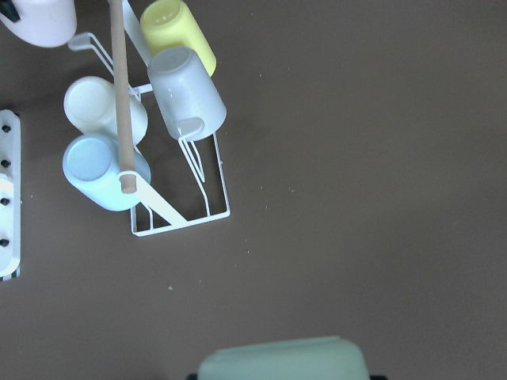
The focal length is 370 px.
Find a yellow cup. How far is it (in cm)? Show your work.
Location: (169, 25)
Endpoints: (153, 55), (200, 29)
Span in the image = sqrt((200 - 153)^2 + (55 - 29)^2) = 54 px
Actual span ≈ 6.2 cm
Depth = focal length * actual span / span in the image = 370 * 6.2 / 54 = 42.5 cm
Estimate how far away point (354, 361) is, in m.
0.123
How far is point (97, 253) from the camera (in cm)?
49.5
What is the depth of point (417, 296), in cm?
42.8
